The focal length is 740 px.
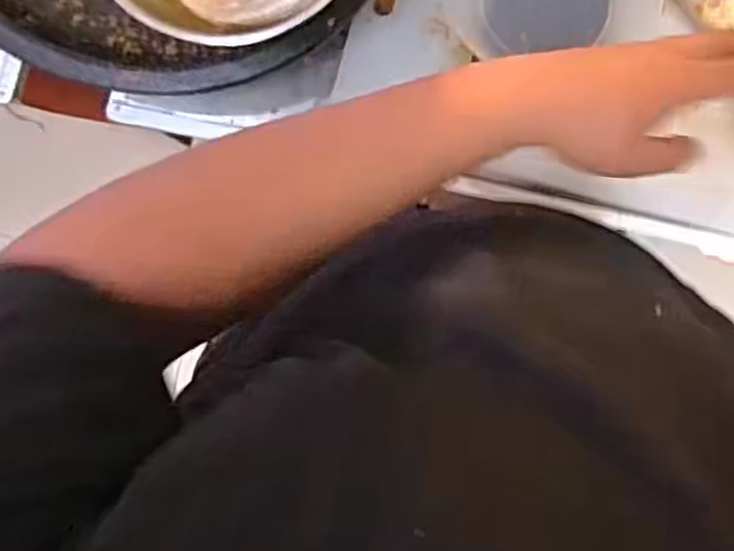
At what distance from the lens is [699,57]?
0.379m

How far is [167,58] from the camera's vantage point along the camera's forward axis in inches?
23.62

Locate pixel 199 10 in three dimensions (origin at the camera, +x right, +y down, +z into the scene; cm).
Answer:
(-11.4, -19.1, 55.7)

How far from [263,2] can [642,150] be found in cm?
29.2

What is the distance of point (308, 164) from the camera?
38.2cm

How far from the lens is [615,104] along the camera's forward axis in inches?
15.24

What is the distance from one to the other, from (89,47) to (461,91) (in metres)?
0.349

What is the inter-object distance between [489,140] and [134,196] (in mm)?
171

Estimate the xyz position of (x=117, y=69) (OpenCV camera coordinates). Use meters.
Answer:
(-0.178, -0.158, 0.604)

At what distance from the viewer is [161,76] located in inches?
23.84

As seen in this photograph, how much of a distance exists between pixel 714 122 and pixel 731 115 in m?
0.016

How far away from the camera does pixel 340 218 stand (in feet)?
1.278

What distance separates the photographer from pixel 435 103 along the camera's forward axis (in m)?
0.386

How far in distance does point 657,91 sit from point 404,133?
14.4cm

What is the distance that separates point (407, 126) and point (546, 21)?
271 mm

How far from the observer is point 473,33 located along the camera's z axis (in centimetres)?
59.0

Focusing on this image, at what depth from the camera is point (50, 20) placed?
1.997 feet

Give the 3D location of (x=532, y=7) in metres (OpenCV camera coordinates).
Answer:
(0.136, -0.223, 0.586)
